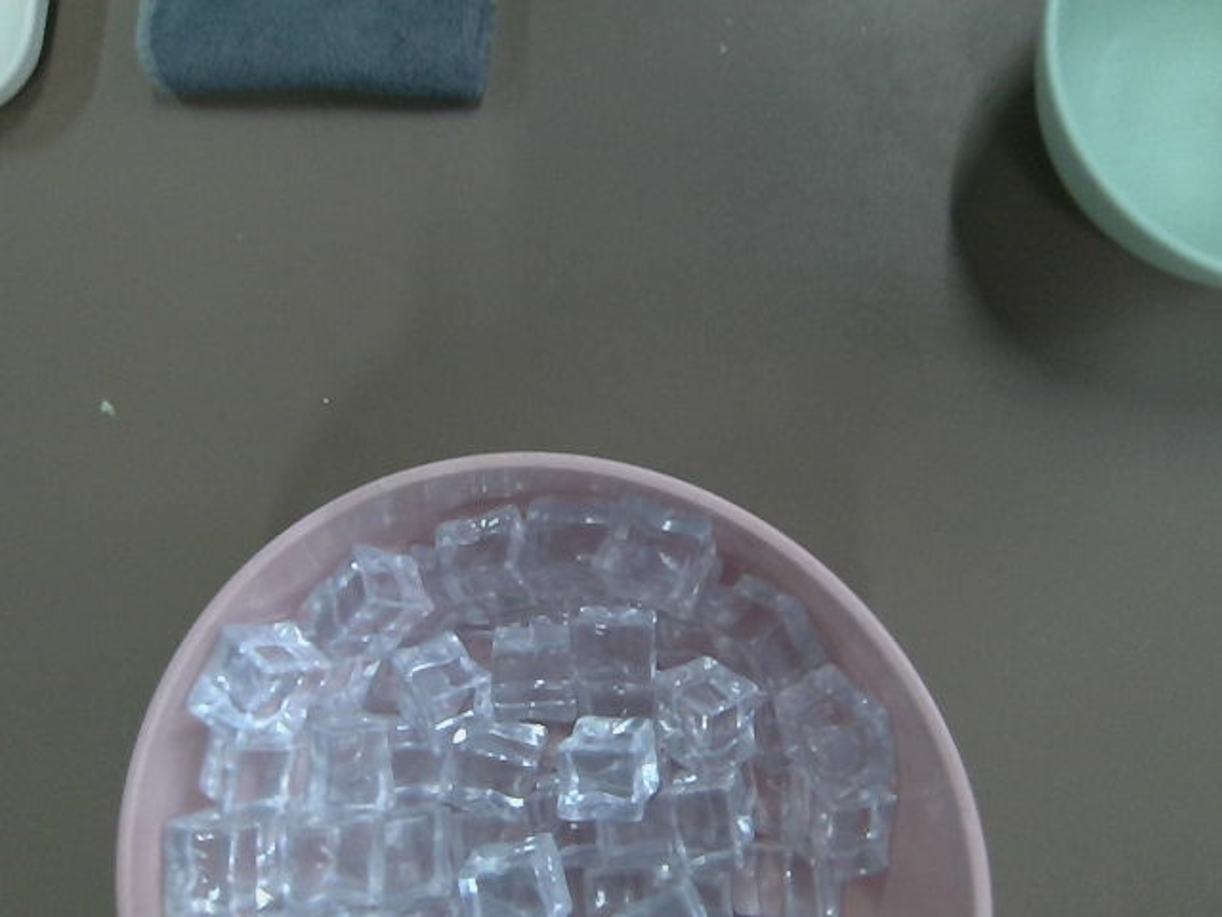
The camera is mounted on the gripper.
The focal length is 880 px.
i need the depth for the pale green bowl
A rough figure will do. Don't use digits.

Twenty-seven centimetres.

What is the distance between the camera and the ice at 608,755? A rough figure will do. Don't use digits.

Twenty-four centimetres.

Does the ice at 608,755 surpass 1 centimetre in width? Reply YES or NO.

YES.

